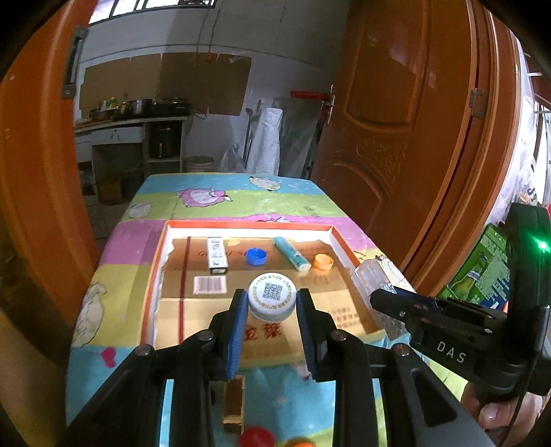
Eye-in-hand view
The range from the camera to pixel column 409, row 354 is 6.0 centimetres.
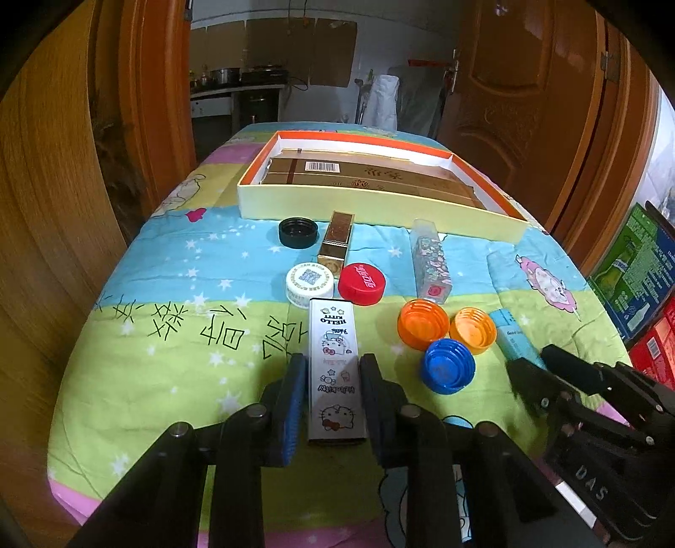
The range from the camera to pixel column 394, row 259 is 19.6 centimetres.
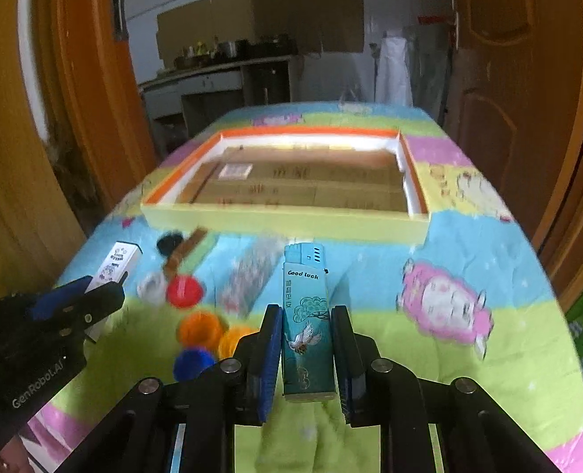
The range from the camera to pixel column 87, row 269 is 25.0 centimetres.
